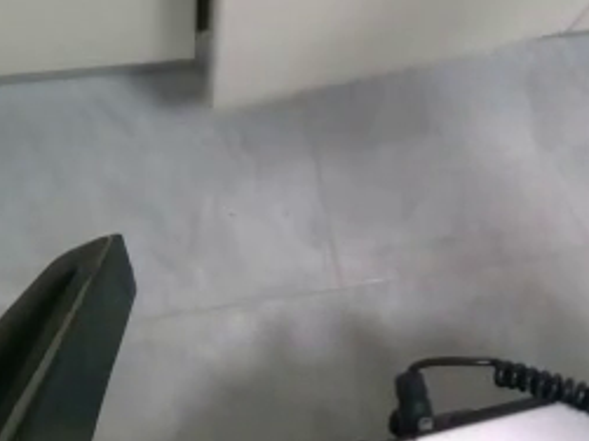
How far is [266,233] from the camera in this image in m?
0.799

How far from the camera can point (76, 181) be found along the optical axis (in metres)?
0.783

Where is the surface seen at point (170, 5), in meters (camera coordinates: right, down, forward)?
(-0.097, -0.167, 0.625)

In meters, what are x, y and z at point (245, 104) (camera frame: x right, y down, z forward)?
(-0.052, -0.121, 0.829)

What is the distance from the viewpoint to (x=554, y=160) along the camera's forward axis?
873 mm

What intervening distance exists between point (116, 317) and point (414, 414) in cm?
43.0

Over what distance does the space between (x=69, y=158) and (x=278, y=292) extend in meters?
0.246

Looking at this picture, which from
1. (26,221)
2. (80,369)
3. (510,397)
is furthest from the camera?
(26,221)

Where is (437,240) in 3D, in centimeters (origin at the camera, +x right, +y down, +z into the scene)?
(15.5, 2.2, 82.6)

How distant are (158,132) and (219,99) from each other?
0.239ft

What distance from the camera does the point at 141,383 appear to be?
2.423ft

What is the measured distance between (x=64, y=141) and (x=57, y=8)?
212mm

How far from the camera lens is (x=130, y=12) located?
2.055ft

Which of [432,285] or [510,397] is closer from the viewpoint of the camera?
[510,397]

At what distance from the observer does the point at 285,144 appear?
82.9cm

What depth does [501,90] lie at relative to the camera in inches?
34.93

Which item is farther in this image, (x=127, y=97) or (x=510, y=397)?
(x=127, y=97)

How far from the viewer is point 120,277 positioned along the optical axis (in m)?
0.167

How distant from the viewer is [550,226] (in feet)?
2.792

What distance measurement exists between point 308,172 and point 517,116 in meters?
0.260

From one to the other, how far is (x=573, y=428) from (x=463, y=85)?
1.508 feet

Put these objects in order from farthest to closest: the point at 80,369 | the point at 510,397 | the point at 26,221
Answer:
the point at 26,221 > the point at 510,397 > the point at 80,369
